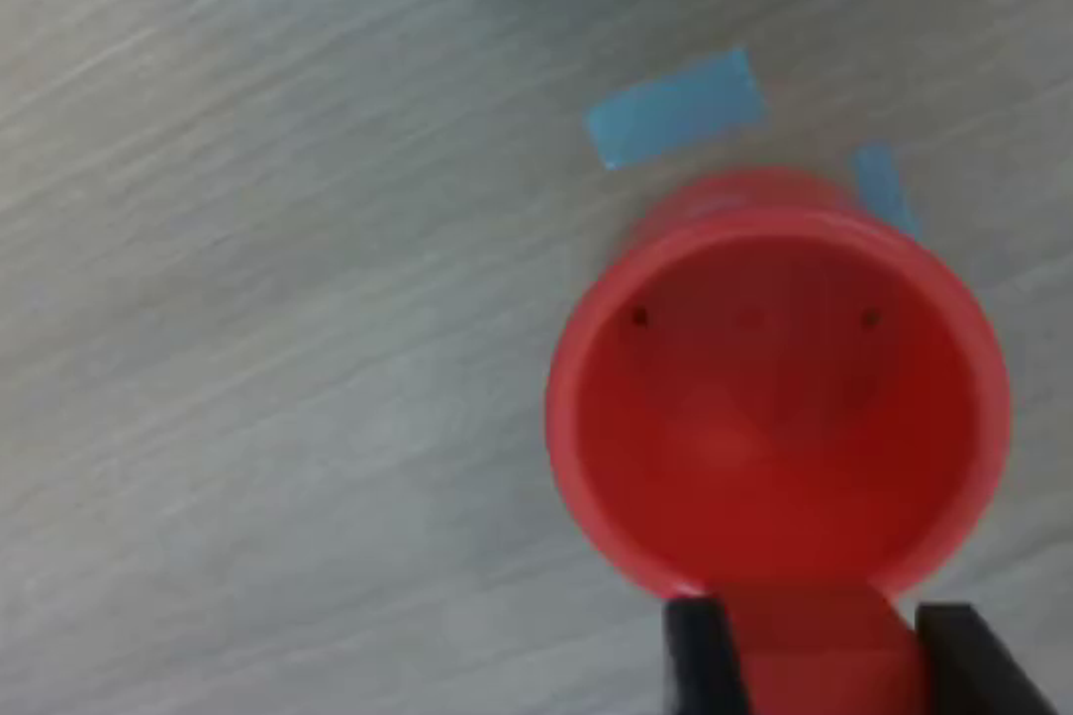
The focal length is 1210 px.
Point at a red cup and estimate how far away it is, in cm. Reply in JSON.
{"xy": [775, 381], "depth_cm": 32.0}
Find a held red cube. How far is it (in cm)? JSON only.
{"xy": [818, 658], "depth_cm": 14.7}
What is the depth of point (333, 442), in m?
0.343
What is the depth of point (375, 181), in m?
0.319
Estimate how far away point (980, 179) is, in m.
0.306
